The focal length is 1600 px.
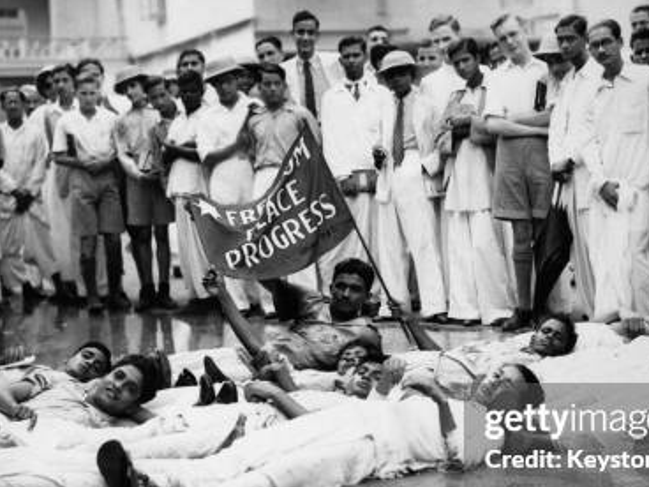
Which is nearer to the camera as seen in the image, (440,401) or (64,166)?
(440,401)

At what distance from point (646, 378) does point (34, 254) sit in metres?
9.94

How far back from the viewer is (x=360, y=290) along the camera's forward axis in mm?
9033

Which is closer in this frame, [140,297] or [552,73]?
[552,73]

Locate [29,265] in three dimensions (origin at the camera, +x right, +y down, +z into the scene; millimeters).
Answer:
(-3364, 253, 18333)

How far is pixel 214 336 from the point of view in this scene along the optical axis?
1199 cm

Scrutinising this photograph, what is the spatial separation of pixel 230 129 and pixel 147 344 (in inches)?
95.4

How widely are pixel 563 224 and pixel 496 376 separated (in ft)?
12.8

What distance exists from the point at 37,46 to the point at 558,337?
119 ft

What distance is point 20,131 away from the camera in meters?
16.5

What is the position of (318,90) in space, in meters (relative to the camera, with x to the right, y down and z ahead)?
(-0.05, -1.34, 14.11)

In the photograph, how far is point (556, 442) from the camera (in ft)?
23.5

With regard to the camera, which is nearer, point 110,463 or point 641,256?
point 110,463

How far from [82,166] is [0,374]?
6.89m

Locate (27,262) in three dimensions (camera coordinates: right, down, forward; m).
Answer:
(-3.09, 0.19, 16.72)

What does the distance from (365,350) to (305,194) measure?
158cm

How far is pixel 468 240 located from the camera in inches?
482

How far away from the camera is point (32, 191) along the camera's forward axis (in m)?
16.3

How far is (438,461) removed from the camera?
7.01 metres

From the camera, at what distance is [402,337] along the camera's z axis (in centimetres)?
1120

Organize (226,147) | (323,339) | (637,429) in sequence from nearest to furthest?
(637,429), (323,339), (226,147)

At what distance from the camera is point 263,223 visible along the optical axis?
9.63 meters

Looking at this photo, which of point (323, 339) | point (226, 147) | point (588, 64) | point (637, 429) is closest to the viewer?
point (637, 429)
